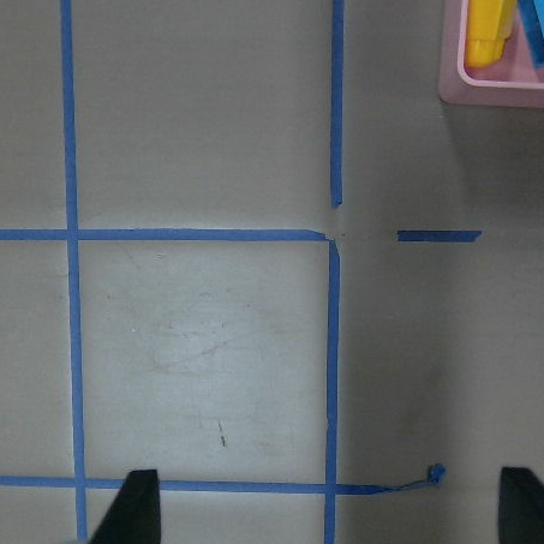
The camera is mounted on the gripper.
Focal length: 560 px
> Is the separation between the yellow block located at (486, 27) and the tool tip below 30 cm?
no
